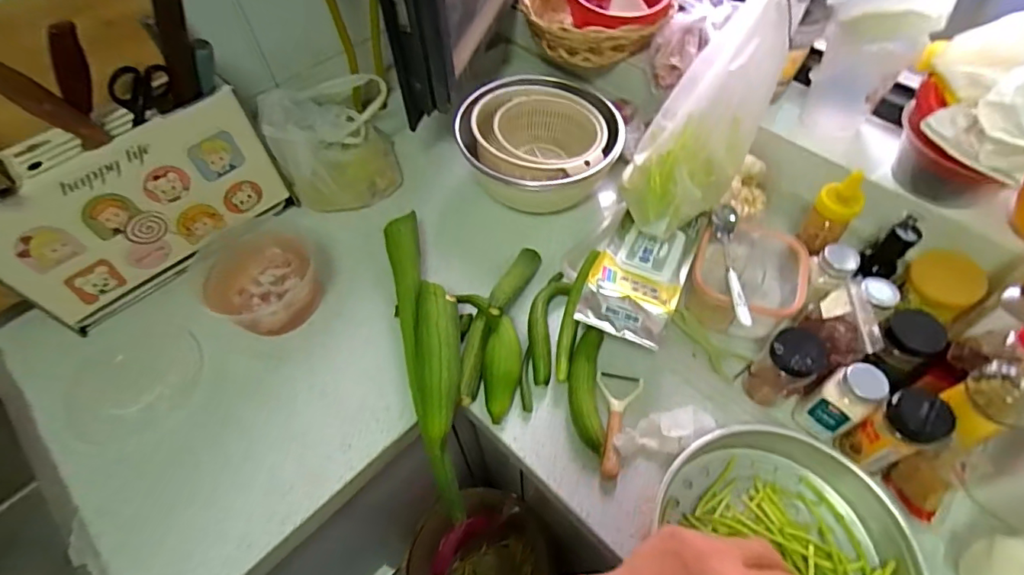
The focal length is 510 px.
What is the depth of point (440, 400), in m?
0.61
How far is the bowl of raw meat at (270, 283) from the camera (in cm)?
73.7
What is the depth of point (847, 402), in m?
0.56
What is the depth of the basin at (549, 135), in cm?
84.4
